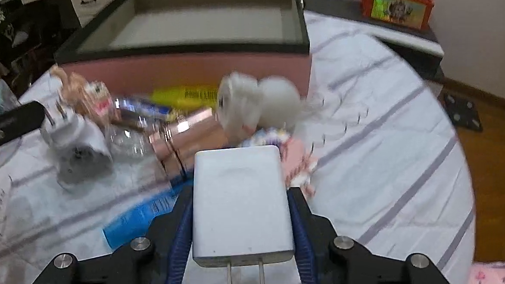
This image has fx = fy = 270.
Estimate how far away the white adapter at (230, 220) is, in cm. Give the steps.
Actual size ≈ 3.6 cm
Opposite edges: (193, 221), (290, 220)
Size in pixels = √((290 − 193)² + (221 − 220)²) = 97 px
Depth = focal length × actual size ÷ size in pixels = 270 × 3.6 ÷ 97 = 10.0 cm
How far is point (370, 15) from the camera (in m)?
1.021
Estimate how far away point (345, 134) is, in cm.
21.7
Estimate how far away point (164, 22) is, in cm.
37.9
